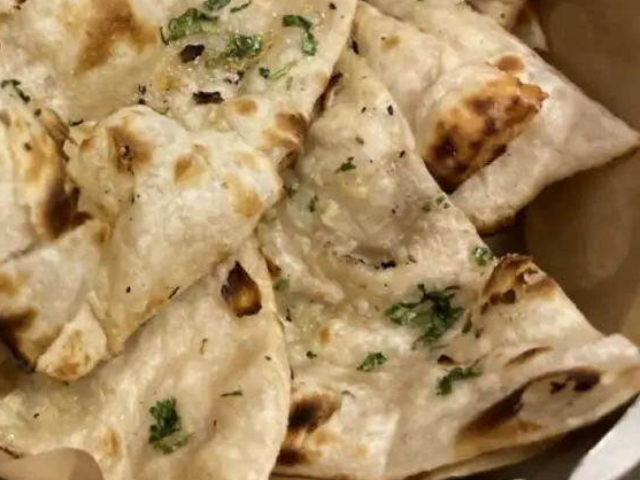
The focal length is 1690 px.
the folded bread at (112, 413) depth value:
43 cm.
